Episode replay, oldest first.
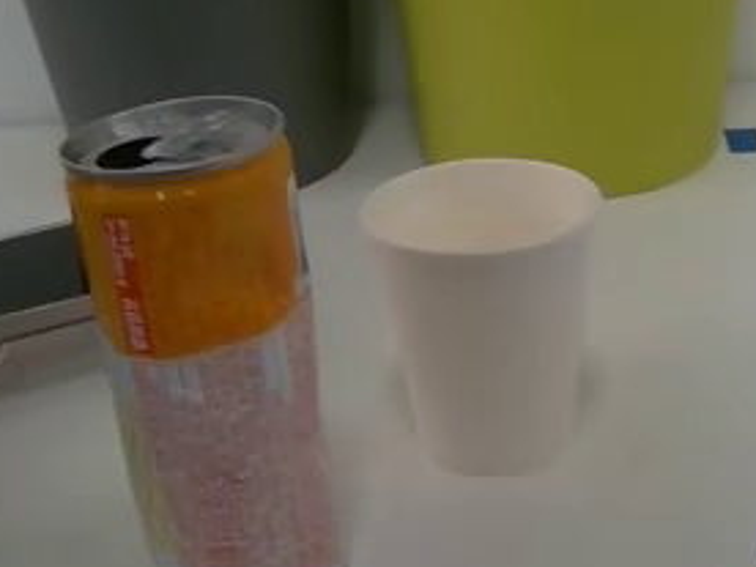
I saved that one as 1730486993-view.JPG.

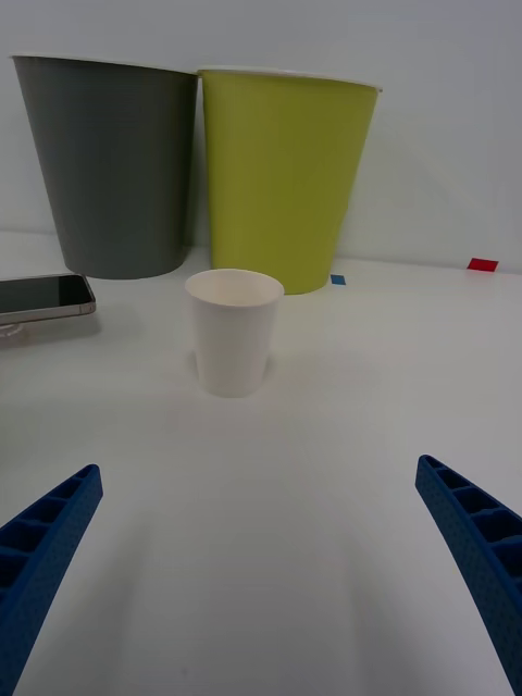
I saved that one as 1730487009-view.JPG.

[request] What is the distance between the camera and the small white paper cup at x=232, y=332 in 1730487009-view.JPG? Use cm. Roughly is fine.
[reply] 29
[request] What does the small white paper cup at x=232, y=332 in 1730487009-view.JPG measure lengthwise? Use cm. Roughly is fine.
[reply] 10
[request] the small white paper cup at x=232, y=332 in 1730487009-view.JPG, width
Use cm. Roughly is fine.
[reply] 6
